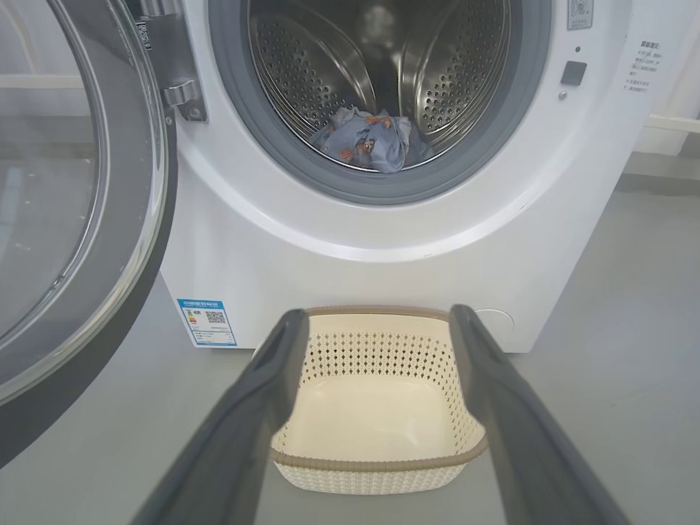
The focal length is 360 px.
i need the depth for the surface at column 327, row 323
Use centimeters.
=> The surface at column 327, row 323 sits about 50.8 centimeters away.
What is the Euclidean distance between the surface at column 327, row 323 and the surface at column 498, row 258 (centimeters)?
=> 25.0 centimeters or so.
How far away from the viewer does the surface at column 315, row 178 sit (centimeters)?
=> Maybe 40.7 centimeters.
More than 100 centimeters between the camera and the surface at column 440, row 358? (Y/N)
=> N
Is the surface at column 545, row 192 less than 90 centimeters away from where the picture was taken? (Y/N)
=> Y
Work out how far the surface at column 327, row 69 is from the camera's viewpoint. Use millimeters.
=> 635 millimeters.
